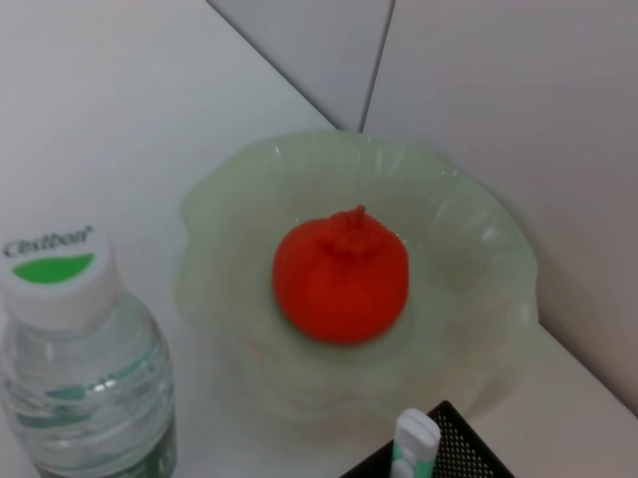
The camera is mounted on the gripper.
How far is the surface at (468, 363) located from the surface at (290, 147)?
approx. 181 mm
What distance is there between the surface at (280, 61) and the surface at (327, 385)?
approx. 319 mm
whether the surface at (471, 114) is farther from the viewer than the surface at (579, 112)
yes
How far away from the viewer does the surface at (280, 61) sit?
approx. 549 mm
